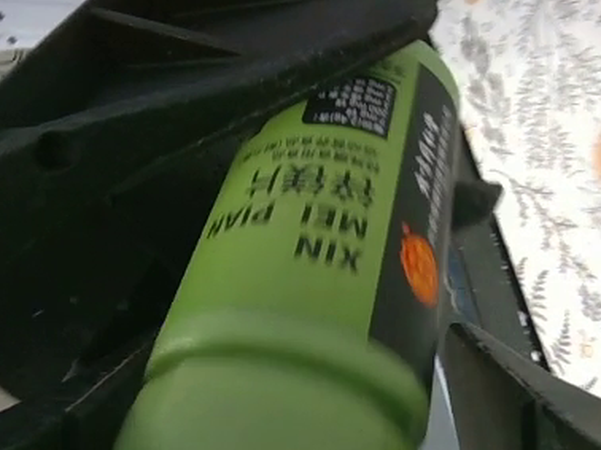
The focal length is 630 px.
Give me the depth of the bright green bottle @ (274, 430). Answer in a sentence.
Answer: I'd say 8 centimetres.
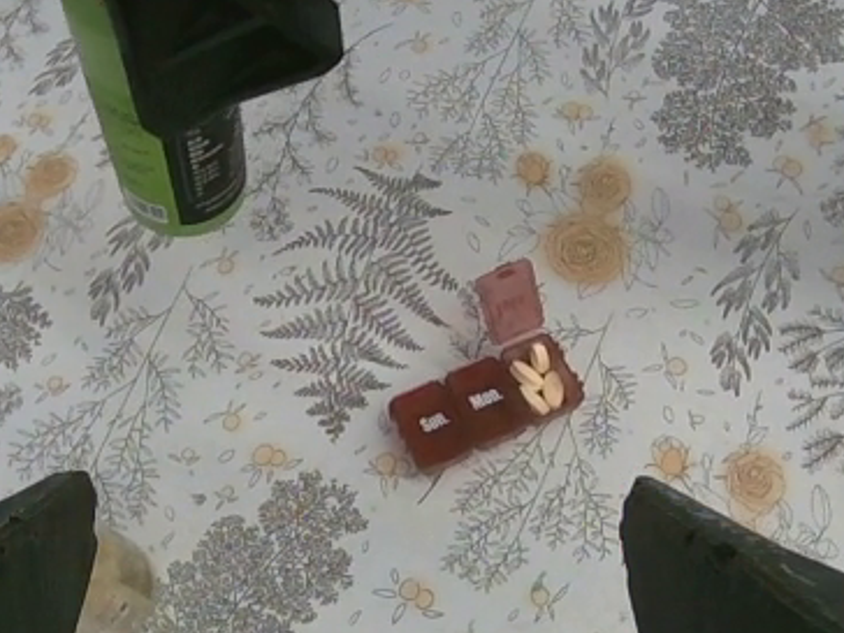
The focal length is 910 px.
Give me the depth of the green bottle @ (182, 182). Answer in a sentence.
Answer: I'd say 32 centimetres.
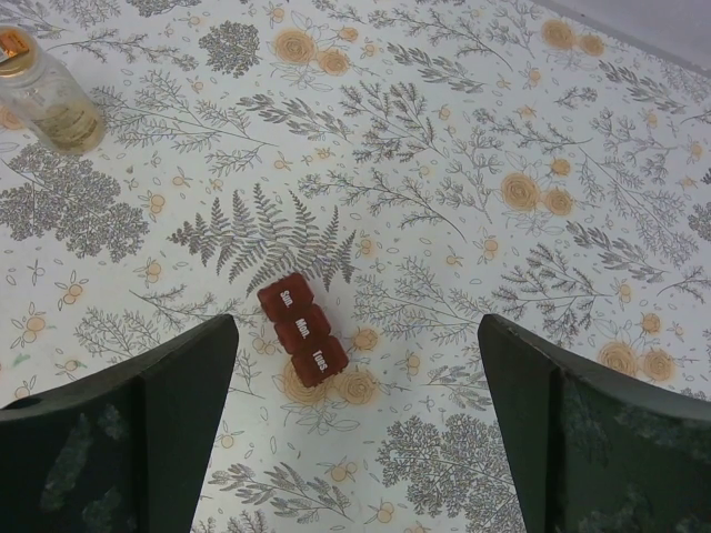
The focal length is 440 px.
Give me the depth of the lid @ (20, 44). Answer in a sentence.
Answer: I'd say 28 centimetres.
